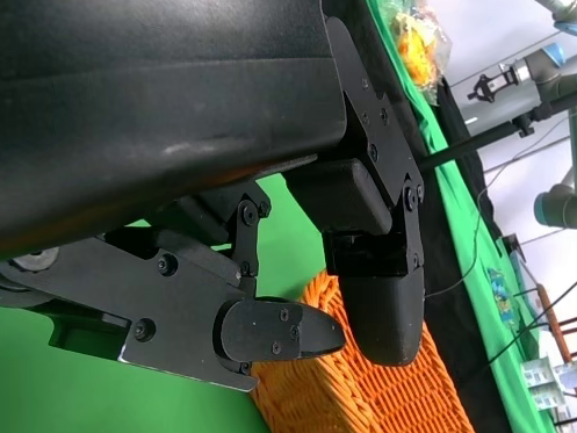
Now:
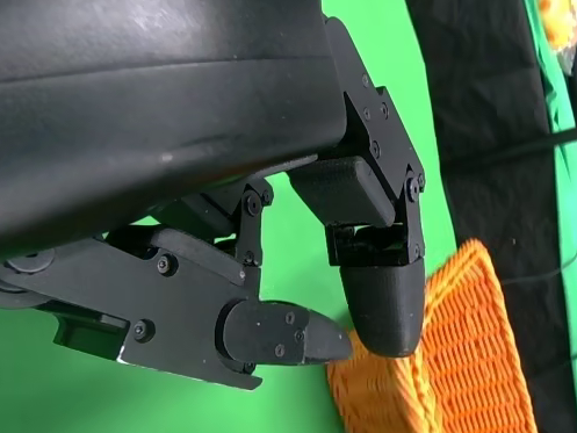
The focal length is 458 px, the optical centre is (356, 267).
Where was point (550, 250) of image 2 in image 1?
[450, 263]
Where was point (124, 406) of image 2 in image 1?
[7, 411]
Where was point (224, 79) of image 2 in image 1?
on the gripper
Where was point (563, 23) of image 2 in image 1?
[421, 63]
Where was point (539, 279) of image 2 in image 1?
[445, 292]
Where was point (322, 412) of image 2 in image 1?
[244, 417]
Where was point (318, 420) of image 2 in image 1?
[241, 425]
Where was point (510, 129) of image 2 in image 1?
hidden
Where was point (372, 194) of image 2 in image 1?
on the gripper
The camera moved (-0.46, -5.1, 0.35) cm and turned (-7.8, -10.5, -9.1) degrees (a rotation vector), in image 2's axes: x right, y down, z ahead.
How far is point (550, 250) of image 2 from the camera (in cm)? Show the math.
Match in image 1: (450, 263)
Lens distortion: small
Corrected for the turn = (450, 263) rotated by (7.8, 10.5, 9.1) degrees = (548, 221)
Parallax in y = 221 - 250 = -29 px
Pixels from centre = 221 - 267 = -46 px
Depth = (focal length * move down - pixels from centre * move ahead) / parallax = (458 * (-5.1) - (-46) * 0.35) / (-29) = (-2335.8 - (-16.1)) / (-29) = -2319.7 / (-29) = 80.0 cm
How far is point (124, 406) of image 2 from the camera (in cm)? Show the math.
Match in image 1: (7, 411)
Lens distortion: too large to triangulate
Estimated depth ~ 20.0 cm
